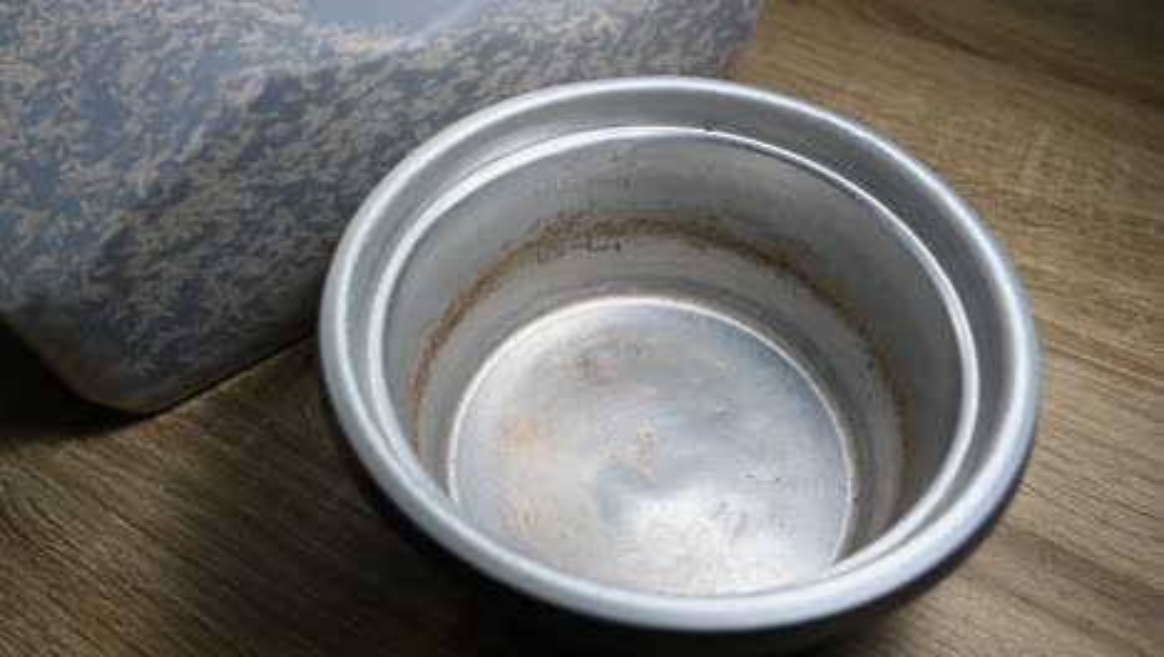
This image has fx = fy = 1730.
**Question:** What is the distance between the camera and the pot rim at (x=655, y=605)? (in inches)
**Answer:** It's 17.8 inches away.

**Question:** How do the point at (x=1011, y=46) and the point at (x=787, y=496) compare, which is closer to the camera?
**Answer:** The point at (x=787, y=496) is nearer the lens.

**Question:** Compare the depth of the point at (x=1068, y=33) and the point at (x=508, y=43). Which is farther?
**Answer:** the point at (x=1068, y=33)

